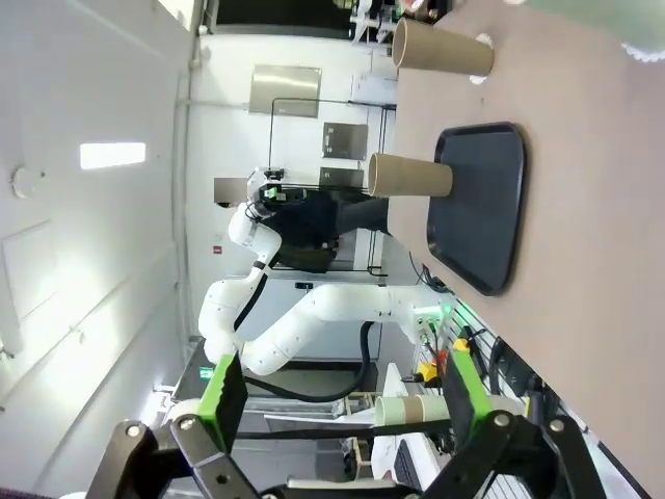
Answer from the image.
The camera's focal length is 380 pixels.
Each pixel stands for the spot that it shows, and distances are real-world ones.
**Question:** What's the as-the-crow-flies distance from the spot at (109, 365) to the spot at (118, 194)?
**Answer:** Close to 135.8 cm.

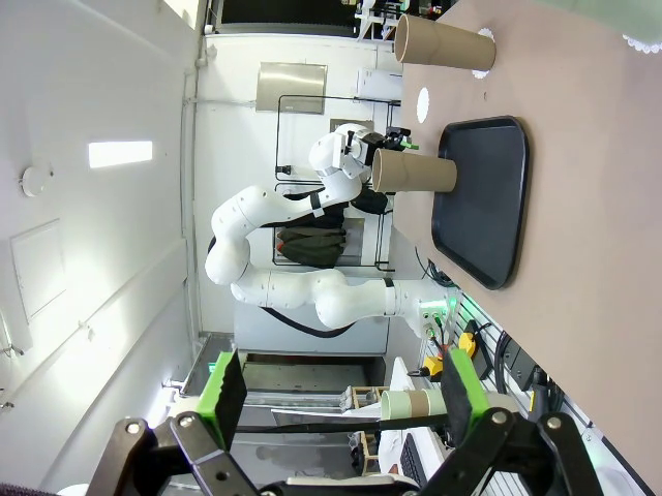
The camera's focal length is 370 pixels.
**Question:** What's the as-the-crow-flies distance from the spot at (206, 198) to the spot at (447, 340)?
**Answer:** Close to 385.5 cm.

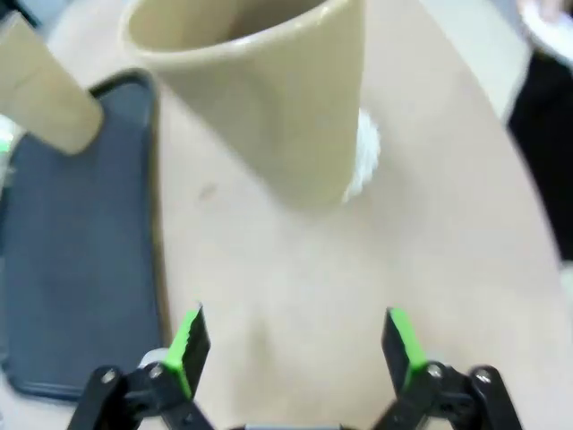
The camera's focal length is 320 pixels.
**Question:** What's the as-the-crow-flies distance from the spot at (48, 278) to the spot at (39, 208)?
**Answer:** Close to 8.7 cm.

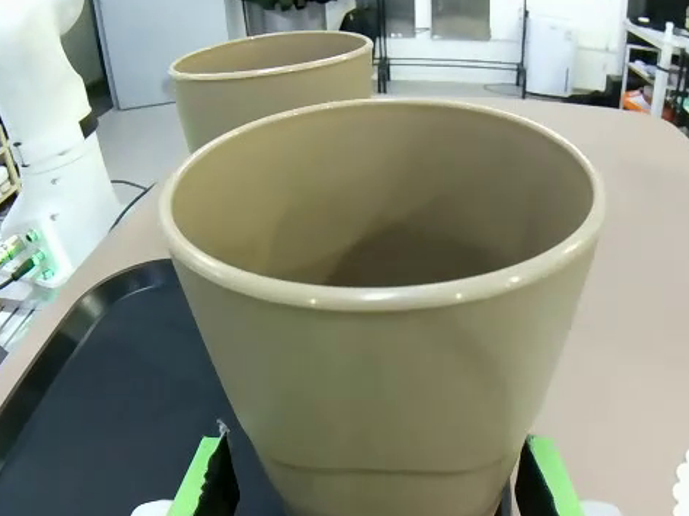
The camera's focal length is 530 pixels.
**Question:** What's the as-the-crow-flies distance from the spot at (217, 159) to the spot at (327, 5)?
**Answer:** Close to 383.6 cm.

